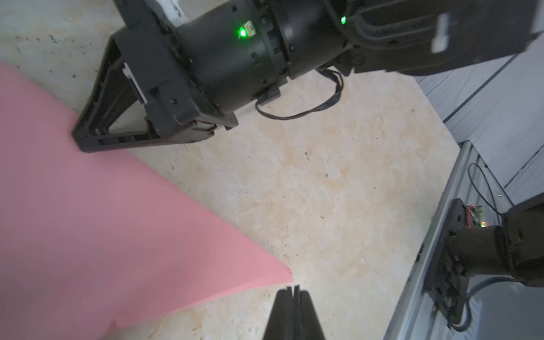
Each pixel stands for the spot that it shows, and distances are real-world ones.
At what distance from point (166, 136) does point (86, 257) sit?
0.104 metres

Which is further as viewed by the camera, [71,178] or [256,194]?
[256,194]

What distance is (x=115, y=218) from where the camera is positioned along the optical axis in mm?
163

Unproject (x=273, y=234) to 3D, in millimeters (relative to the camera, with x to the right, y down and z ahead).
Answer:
(2, 59, 209)

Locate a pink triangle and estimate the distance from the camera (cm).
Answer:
[89, 220], 15.7 cm

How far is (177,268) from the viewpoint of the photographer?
0.169m

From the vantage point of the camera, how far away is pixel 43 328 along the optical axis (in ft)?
0.435

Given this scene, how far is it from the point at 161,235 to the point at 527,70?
0.661 metres

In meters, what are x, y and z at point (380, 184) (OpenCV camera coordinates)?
(0.160, 0.020, 0.302)

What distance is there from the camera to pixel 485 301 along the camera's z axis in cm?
31.9

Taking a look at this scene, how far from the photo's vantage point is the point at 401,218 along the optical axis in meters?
0.298

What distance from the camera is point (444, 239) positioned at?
307 mm

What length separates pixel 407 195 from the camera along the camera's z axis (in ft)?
1.054

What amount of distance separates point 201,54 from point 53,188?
0.134m

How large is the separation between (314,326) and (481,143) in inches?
25.37

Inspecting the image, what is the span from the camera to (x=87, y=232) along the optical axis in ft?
0.506

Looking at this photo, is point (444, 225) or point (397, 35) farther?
point (444, 225)
